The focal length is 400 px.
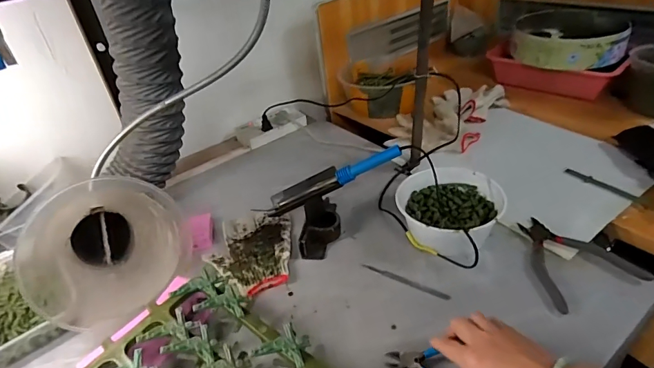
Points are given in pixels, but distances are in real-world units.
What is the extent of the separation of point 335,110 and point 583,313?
0.80 m

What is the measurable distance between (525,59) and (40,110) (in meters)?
1.13

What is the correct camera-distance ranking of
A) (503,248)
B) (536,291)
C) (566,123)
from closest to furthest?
(536,291)
(503,248)
(566,123)

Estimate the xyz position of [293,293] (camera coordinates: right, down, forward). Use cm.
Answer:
(-5.1, 16.9, 62.3)

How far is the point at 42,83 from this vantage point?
2.678 ft

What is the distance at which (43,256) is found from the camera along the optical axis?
53.6cm

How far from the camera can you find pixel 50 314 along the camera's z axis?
1.764ft

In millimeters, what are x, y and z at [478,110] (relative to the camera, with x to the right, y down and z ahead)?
(361, -175, 959)

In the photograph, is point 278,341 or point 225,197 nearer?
point 278,341

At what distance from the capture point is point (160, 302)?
542 millimetres

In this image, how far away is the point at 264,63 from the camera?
1054 millimetres

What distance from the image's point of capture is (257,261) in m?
0.68

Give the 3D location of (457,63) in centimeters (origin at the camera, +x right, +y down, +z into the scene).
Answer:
(42.2, -38.9, 130.5)

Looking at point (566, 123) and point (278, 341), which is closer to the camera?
point (278, 341)

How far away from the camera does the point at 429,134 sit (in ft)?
3.00

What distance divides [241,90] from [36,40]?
446 millimetres

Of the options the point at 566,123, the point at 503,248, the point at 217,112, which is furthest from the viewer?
the point at 217,112

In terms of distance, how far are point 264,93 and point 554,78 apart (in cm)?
74.4

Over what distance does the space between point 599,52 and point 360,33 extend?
58.6 centimetres

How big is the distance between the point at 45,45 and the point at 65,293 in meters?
0.49

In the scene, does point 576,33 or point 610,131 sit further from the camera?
point 576,33

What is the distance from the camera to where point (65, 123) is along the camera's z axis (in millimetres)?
856

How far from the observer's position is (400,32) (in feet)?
4.21
